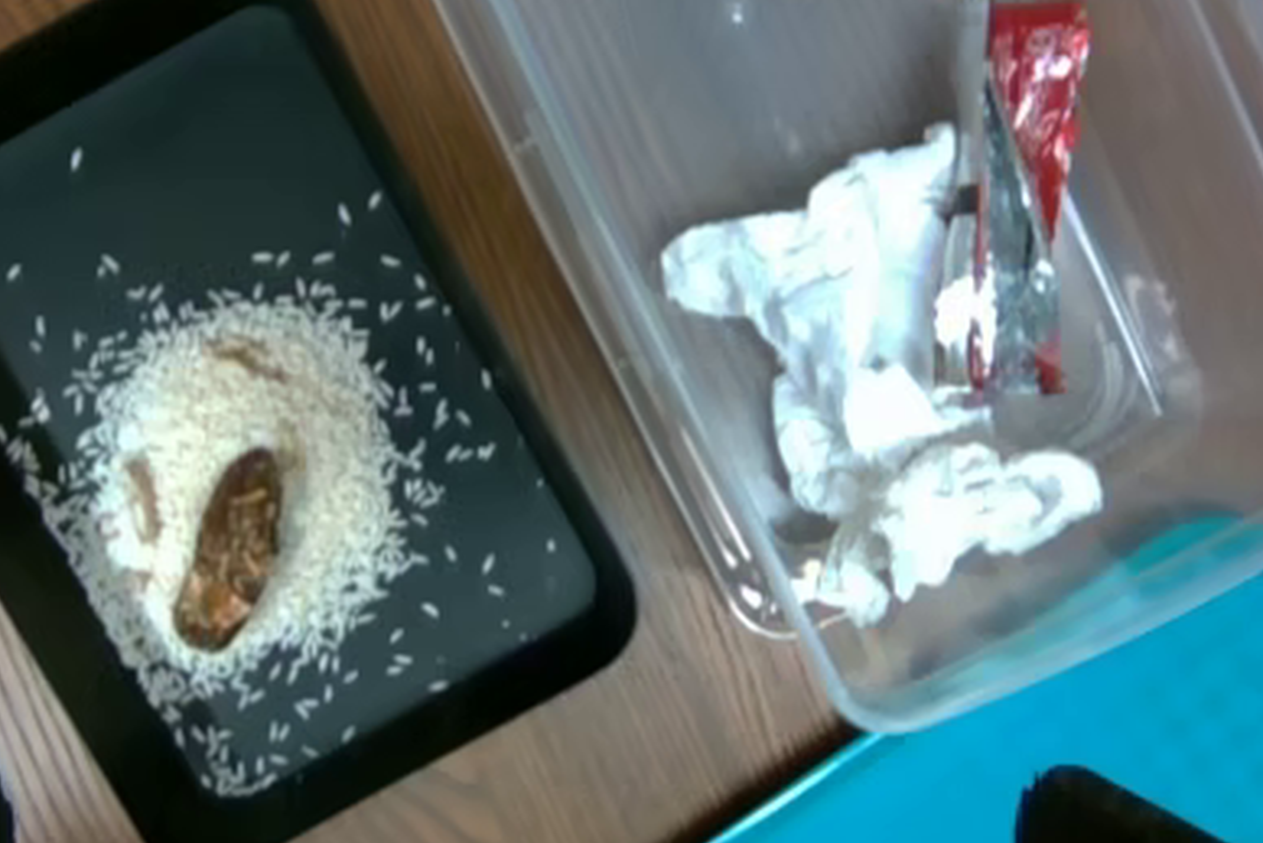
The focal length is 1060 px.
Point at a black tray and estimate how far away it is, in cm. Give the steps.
Location: (183, 79)
Endpoints: (11, 50), (409, 771)
Apparent span = √((409 - 11)² + (771 - 50)²) = 824 px
Real span ≈ 28.2 cm
Depth = focal length × real span / apparent span = 1060 × 28.2 / 824 = 36.3 cm
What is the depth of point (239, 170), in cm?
37.1
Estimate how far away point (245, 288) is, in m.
0.374
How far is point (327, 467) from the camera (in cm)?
37.8
